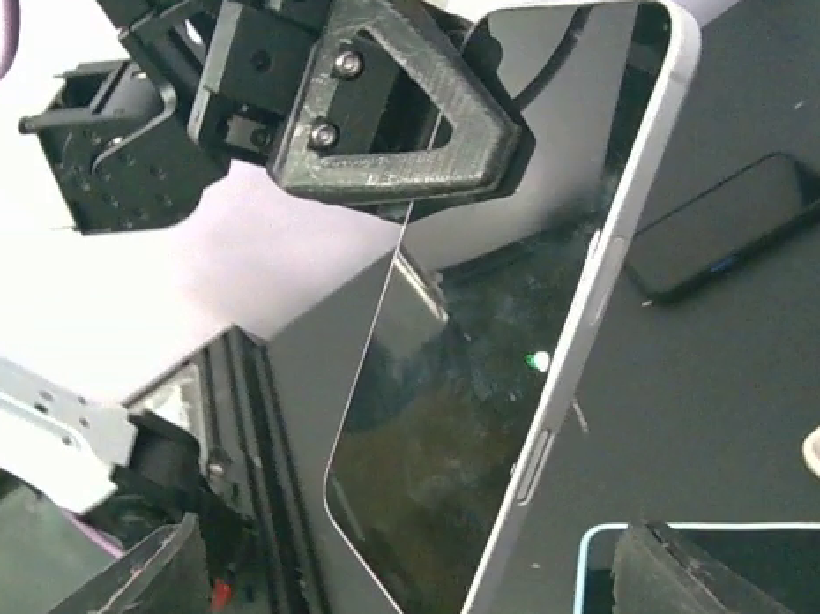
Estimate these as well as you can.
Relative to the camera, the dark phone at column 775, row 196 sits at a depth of 0.510 m.
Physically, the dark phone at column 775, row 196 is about 0.152 m in length.
